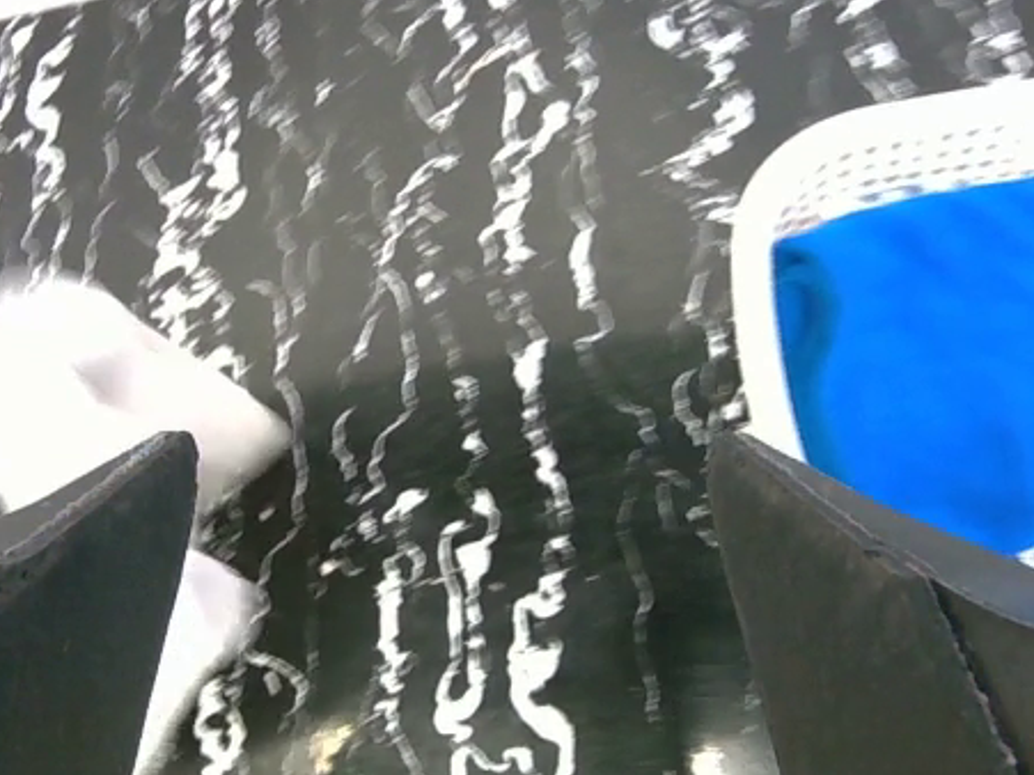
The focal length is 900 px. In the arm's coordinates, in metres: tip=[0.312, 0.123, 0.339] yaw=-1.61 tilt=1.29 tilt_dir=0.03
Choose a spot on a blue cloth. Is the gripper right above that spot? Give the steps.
Blue cloth: pixel (984, 340)
Spot straight below the gripper: (619, 638)
Error right in the image ≈ 0.174 m
Error up in the image ≈ 0.113 m
Image right, in the arm's axes = (cos(yaw), sin(yaw)) = (cos(-1.61), sin(-1.61)) = (-0.039, -0.999)
Image up, in the arm's axes = (-sin(yaw), cos(yaw)) = (0.999, -0.039)
Move = error right × image right + error up × image up = 0.174 × (-0.039, -0.999) + 0.113 × (0.999, -0.039) = (0.106, -0.178) m
Target = tip + move = (0.312, 0.123) + (0.106, -0.178) = (0.418, -0.055) m
Length of the move = √(0.106² + (-0.178)²) = 0.207 m
Lined up (within 0.02 m)? 0.207 ≥ 0.02, so no
